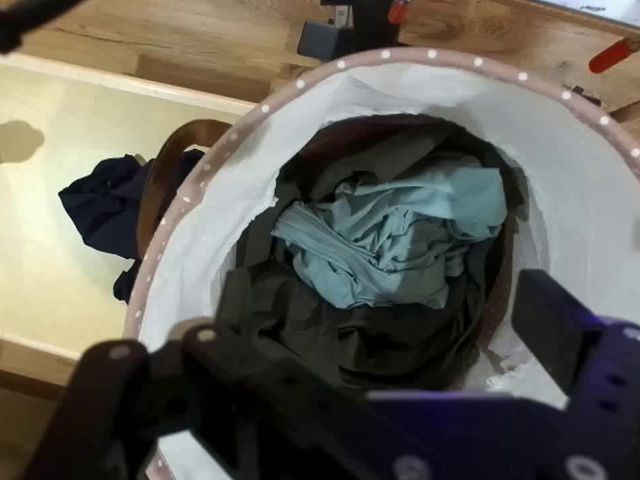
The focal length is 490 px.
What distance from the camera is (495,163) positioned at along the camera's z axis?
0.53 m

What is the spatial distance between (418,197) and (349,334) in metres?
0.17

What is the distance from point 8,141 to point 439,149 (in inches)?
27.91

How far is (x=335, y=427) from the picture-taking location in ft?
0.26

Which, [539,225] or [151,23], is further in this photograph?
[151,23]

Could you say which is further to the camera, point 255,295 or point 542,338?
point 255,295

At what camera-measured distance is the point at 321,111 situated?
0.38 m

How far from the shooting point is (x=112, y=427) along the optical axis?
0.276 feet

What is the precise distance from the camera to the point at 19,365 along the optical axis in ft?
4.51

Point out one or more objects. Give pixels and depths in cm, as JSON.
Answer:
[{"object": "paler cloth", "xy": [391, 243], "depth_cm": 57.4}, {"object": "dark green cloth", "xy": [397, 337], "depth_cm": 57.6}]

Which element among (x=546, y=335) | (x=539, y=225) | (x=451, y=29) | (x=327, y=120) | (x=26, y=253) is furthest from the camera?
(x=451, y=29)

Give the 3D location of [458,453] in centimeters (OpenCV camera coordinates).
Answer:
(2.3, 3.6, 8.4)

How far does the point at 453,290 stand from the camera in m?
0.59

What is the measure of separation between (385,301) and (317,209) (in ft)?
0.44

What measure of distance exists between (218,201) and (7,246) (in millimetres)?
665

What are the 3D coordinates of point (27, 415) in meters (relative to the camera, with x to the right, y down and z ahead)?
(-0.716, 0.430, 1.159)

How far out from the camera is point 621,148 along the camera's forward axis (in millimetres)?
292

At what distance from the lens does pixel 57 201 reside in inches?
31.64
